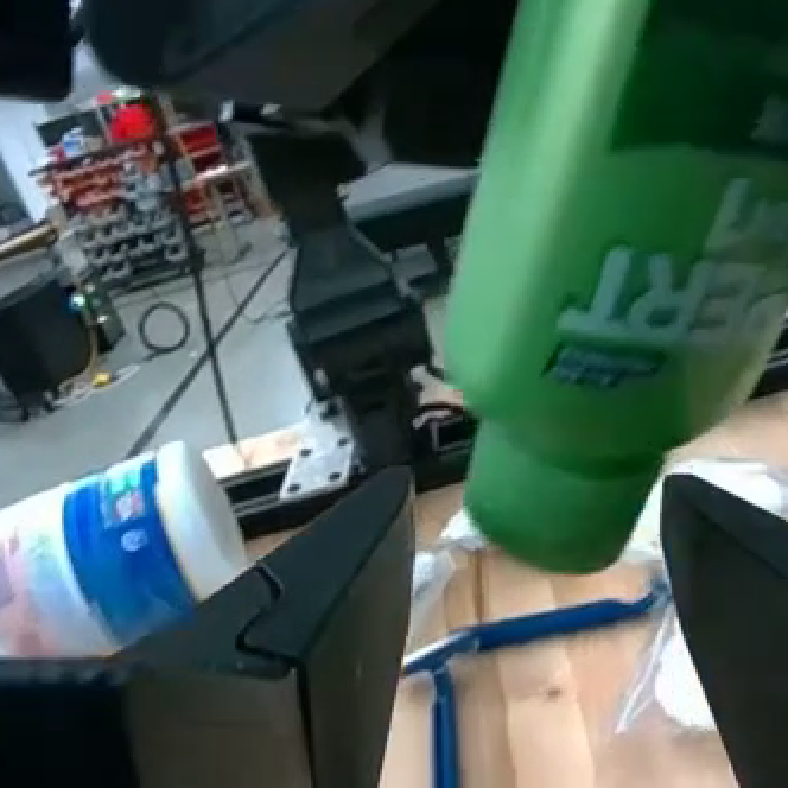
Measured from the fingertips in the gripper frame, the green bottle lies 0 inches to the right, 2 inches up and 1 inch back.
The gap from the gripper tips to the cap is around 1 inch.
